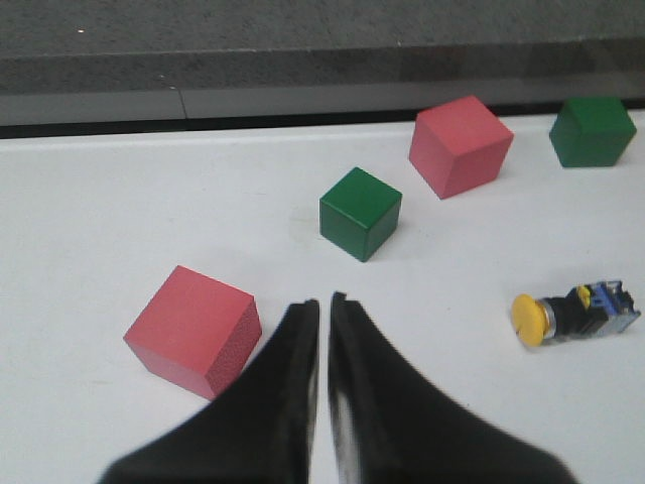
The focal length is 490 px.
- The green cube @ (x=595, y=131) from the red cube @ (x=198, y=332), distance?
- 14.7 in
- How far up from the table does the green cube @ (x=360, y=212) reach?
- 2.0 in
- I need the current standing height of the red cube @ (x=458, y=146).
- 2.3 in
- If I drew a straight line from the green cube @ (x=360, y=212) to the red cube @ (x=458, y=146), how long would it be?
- 4.1 in
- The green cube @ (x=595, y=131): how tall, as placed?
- 1.9 in
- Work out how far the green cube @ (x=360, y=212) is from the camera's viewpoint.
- 15.2 in
